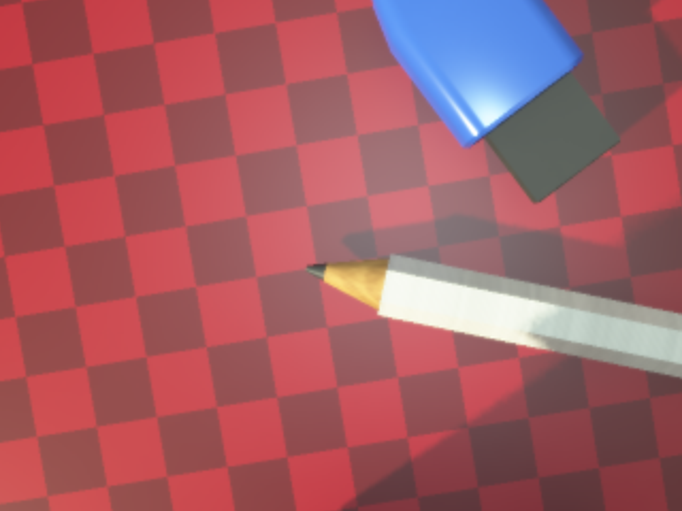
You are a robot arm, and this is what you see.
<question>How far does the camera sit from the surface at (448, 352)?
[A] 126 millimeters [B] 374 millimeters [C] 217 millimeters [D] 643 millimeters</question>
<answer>A</answer>
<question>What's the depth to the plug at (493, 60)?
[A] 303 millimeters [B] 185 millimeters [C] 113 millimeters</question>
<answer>C</answer>
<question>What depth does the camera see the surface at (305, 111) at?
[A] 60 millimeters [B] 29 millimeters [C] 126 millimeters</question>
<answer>C</answer>
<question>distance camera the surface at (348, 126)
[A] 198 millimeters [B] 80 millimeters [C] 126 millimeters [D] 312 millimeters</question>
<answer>C</answer>
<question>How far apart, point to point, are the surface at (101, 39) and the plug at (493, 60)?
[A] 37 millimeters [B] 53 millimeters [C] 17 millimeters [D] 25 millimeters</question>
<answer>B</answer>
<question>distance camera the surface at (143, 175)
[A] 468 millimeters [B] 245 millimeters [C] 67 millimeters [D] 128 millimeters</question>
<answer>D</answer>
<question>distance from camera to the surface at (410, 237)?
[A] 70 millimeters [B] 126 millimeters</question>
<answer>B</answer>
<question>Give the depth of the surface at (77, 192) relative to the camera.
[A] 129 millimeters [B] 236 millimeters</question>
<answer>A</answer>
